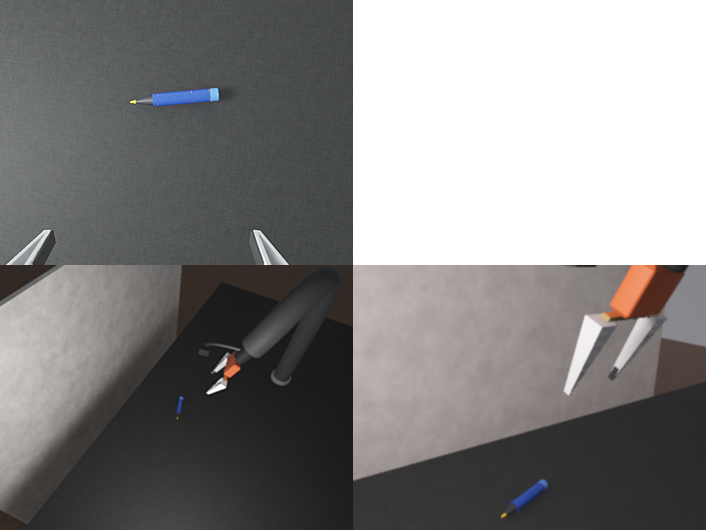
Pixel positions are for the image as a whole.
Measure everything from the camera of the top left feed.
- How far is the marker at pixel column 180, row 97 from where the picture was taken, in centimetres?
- The camera is 33.4 centimetres from the marker at pixel column 180, row 97.
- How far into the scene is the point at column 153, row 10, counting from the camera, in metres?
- The camera is 0.356 metres from the point at column 153, row 10.
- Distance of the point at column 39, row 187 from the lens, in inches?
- Its depth is about 13.9 inches.
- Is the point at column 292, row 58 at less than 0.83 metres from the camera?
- yes
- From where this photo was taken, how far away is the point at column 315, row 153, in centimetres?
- Depth: 34.1 centimetres.
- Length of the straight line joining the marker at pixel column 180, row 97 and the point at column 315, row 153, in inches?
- Around 7.2 inches, point to point.
